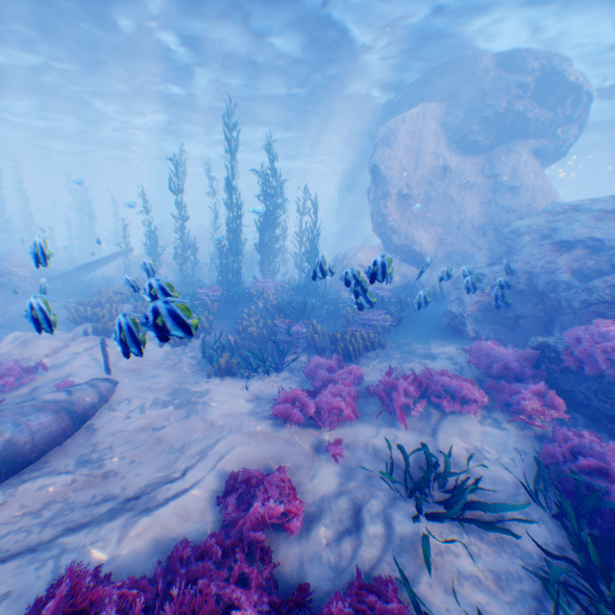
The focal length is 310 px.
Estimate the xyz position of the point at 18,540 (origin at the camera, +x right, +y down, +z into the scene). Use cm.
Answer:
(-337, 272, 359)

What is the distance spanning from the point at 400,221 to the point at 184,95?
1746 centimetres

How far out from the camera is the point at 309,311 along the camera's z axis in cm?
1147

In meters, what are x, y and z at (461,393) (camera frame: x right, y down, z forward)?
(3.14, 1.75, 6.26)

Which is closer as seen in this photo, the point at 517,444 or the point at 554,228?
the point at 517,444

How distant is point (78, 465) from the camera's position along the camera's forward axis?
5012 mm

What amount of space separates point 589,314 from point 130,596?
395 inches

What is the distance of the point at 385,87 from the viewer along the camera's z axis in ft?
61.4

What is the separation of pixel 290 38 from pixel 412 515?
1866 cm

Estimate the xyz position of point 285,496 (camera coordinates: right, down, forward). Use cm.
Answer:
(-30, 262, 426)

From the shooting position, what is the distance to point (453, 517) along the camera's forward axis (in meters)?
4.09

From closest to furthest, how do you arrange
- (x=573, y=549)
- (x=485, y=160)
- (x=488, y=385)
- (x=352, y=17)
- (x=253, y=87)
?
(x=573, y=549) → (x=488, y=385) → (x=352, y=17) → (x=485, y=160) → (x=253, y=87)

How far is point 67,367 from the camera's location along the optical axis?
8102 mm

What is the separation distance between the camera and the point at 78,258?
98.8 feet

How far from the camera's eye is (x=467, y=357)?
8.01 metres

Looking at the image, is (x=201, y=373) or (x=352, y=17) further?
(x=352, y=17)

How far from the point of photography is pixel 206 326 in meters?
10.5

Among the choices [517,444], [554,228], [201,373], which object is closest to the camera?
[517,444]

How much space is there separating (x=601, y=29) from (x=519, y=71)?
300cm

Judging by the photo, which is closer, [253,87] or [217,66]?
[217,66]

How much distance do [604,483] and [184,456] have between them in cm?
631

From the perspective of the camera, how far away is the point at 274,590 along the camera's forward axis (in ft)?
10.6

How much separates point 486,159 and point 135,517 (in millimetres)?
18933
